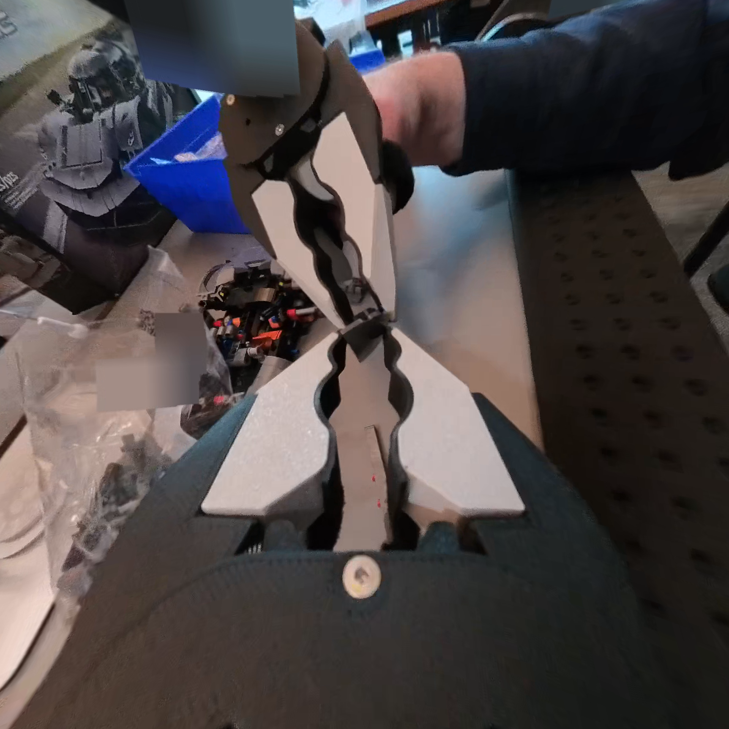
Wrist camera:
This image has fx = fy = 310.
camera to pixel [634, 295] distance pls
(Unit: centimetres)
20.3 cm
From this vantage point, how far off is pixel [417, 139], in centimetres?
22.3 cm
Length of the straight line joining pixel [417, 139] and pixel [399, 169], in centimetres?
7.9 cm
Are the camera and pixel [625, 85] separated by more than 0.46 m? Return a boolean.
False
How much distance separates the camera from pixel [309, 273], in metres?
0.162 m
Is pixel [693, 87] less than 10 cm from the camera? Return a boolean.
False
